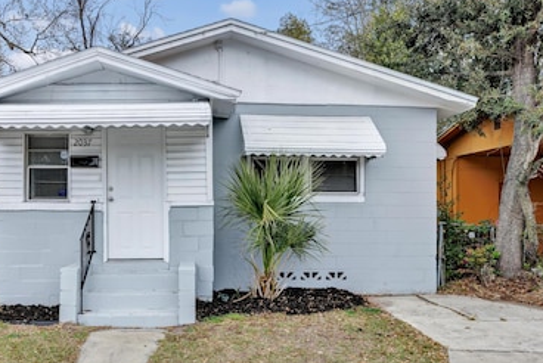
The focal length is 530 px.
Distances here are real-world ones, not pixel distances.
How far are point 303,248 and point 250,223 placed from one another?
89 centimetres

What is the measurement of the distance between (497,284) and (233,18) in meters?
6.60

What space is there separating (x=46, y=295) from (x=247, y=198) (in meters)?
3.32

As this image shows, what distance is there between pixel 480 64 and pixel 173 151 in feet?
22.5

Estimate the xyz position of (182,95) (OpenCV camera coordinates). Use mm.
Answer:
(-1319, -1255, 7834)

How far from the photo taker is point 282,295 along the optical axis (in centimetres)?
813

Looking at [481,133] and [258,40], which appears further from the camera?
[481,133]

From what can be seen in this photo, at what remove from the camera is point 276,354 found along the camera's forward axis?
210 inches

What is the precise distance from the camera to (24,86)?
24.4ft

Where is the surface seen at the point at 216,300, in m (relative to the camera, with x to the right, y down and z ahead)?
(-0.85, 1.82, 8.03)

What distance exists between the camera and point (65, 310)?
21.6ft

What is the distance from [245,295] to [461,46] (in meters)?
6.56

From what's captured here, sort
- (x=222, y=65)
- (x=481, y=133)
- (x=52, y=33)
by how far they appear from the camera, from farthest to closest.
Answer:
(x=52, y=33) > (x=481, y=133) > (x=222, y=65)

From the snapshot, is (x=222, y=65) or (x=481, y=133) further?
(x=481, y=133)

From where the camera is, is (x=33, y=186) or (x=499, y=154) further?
(x=499, y=154)

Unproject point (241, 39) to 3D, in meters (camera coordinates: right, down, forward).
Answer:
(-0.53, -2.36, 9.14)

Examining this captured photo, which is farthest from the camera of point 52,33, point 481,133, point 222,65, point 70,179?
point 52,33

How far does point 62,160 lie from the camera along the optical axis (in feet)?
25.9

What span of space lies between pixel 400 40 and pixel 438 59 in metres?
0.94

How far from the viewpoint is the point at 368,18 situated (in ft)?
59.9

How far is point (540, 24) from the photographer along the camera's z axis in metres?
10.0

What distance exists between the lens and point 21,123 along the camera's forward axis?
6.84 metres

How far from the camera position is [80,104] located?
7.59 metres
